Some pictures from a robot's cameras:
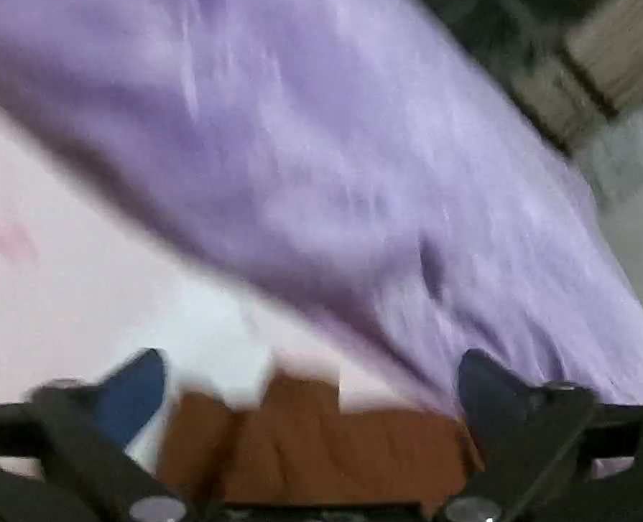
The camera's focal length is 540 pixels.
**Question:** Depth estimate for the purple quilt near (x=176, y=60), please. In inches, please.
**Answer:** That's 11.3 inches.

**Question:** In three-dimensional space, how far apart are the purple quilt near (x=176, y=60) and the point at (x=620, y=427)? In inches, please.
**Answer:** Just about 11.3 inches.

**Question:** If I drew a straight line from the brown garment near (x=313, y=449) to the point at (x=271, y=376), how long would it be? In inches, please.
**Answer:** They're about 2.2 inches apart.

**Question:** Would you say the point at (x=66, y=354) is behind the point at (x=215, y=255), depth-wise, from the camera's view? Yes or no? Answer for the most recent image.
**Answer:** no

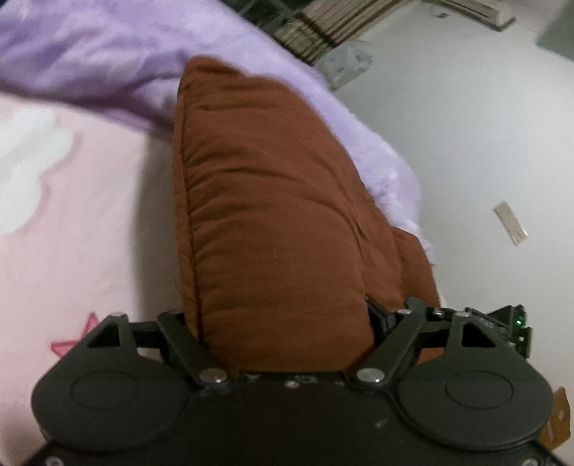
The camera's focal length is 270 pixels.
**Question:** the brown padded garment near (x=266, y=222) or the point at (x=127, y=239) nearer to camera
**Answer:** It's the brown padded garment near (x=266, y=222).

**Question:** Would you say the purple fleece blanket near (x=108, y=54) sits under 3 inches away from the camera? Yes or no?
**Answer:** no

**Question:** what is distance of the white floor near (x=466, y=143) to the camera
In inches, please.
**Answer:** It's roughly 53.8 inches from the lens.

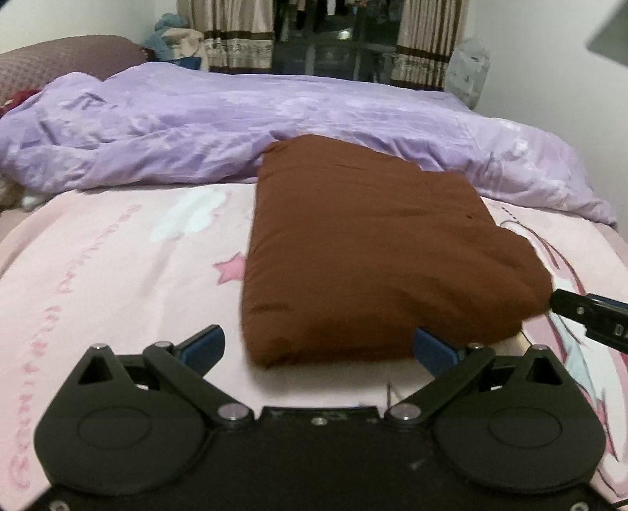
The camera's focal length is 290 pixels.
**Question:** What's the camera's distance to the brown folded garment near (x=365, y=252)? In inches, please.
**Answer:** Somewhere near 8.8 inches.

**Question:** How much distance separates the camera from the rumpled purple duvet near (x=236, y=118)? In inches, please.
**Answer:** 24.5 inches, roughly.

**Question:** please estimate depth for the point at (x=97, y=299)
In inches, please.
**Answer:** It's 10.4 inches away.

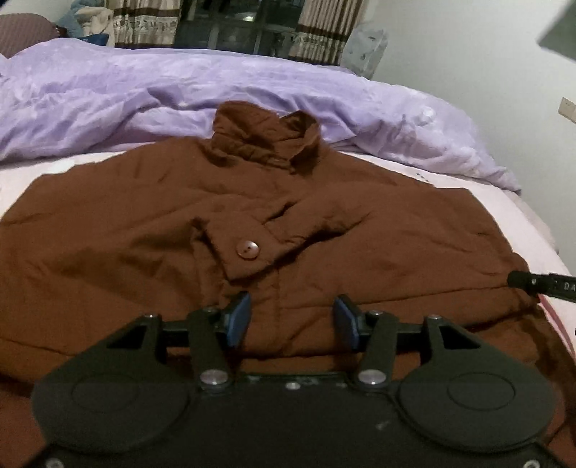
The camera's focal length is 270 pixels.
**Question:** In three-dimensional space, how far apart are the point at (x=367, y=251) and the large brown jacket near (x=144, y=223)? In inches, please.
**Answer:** Roughly 6.5 inches in a straight line.

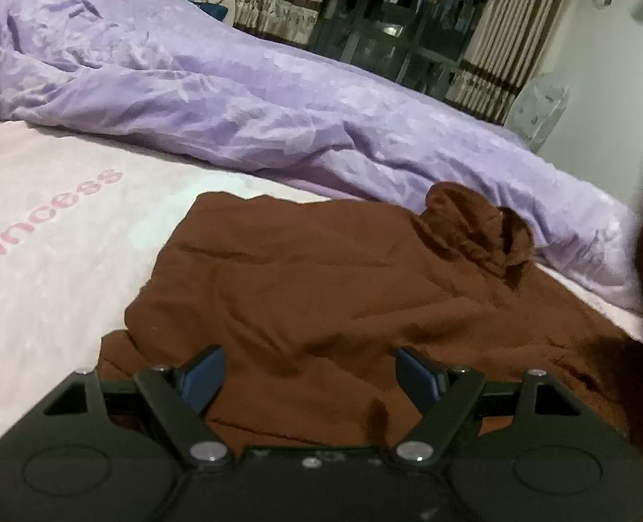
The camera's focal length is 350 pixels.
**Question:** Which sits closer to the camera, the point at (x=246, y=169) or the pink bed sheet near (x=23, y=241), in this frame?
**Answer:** The pink bed sheet near (x=23, y=241) is nearer the lens.

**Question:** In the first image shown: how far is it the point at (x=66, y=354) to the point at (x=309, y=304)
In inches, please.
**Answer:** I get 6.5 inches.

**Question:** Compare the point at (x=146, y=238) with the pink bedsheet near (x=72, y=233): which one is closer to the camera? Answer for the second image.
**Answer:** The pink bedsheet near (x=72, y=233), it seems.

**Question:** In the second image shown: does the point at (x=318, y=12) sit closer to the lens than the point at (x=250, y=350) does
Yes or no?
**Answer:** no

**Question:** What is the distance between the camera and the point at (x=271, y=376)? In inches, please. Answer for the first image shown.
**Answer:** 11.7 inches.

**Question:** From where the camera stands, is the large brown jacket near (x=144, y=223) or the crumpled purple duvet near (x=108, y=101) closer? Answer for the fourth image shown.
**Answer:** The large brown jacket is nearer.

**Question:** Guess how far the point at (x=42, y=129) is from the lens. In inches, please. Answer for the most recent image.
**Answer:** The depth is 12.4 inches.

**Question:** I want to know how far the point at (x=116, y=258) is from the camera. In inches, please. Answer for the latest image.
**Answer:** Around 8.7 inches.

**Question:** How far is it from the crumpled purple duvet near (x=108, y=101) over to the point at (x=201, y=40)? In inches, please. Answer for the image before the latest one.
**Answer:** I'd say 119.9 inches.

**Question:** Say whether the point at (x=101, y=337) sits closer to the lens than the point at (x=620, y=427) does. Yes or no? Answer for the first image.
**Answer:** no

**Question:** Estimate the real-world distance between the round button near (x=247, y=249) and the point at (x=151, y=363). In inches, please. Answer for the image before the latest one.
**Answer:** About 4.1 inches, straight-line.

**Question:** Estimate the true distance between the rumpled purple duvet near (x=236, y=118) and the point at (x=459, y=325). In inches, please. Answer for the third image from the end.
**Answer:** About 25.3 inches, straight-line.

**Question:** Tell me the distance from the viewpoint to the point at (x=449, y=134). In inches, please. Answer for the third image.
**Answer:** Maybe 25.0 inches.

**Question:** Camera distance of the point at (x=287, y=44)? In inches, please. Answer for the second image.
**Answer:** Approximately 74.6 inches.

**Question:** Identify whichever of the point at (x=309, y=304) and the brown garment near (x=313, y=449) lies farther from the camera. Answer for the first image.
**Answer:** The point at (x=309, y=304), I'd say.

